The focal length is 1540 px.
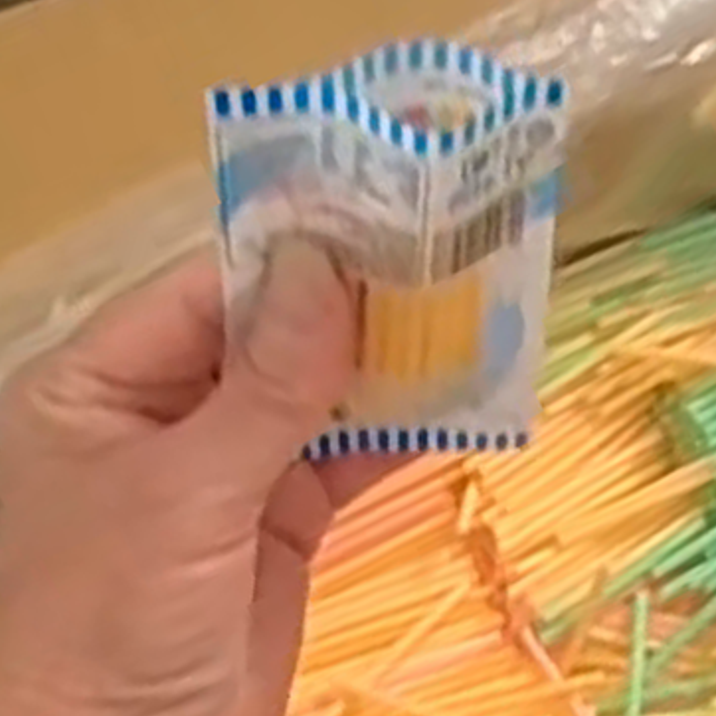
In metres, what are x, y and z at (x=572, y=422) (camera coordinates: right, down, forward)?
(0.065, 0.019, 0.464)

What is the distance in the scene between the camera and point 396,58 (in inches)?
10.62

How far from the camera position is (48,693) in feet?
0.94

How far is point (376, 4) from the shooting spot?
1.536ft

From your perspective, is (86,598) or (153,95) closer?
(86,598)

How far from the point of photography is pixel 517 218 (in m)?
0.29

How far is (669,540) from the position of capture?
0.45 metres

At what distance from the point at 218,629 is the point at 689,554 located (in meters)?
0.20

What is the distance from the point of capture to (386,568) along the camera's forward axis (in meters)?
0.45

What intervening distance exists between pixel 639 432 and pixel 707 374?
0.03 meters

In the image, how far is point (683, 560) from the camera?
444 mm

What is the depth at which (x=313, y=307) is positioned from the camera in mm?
289

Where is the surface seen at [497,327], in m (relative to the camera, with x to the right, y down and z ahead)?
(0.028, -0.006, 0.310)

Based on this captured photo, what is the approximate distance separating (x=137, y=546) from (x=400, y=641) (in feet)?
0.55

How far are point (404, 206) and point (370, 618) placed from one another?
20.2 cm

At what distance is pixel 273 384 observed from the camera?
0.961 ft

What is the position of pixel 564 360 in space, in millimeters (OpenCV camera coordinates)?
(63, 1, 467)

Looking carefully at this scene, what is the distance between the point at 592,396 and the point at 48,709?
22.6 cm

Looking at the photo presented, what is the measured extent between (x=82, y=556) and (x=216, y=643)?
0.03m
